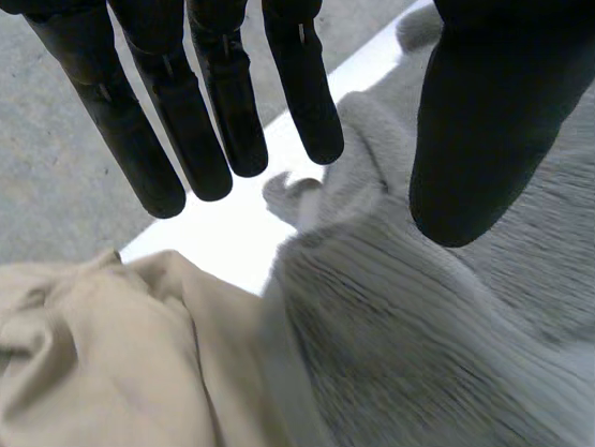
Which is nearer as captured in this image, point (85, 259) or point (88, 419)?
point (88, 419)

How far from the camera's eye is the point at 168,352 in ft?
0.540

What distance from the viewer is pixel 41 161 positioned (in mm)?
553

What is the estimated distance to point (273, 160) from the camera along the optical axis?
54.7 centimetres

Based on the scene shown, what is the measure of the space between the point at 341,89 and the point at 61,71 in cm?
38.0

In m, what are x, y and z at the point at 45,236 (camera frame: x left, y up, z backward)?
(0.351, -0.018, -0.574)

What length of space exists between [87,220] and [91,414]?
1.683 feet

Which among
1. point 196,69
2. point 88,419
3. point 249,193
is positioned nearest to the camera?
point 88,419

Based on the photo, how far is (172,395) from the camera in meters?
0.152

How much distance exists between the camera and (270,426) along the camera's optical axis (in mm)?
168

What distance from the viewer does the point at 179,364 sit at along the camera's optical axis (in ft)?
0.531

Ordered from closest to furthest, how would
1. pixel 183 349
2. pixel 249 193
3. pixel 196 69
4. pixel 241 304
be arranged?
pixel 183 349 < pixel 241 304 < pixel 249 193 < pixel 196 69

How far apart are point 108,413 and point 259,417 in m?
0.057

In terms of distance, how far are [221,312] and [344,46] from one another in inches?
25.13

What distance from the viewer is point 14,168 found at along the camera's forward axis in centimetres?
54.1

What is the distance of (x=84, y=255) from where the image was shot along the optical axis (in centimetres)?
60.2

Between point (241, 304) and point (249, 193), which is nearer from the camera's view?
point (241, 304)

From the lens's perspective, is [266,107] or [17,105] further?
[266,107]

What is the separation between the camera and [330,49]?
715mm

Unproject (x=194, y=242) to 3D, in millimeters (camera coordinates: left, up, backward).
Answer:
(120, -22, -486)

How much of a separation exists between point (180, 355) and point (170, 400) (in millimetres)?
20

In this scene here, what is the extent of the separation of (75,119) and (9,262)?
215 millimetres

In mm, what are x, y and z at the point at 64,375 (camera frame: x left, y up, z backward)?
(85, -55, -149)
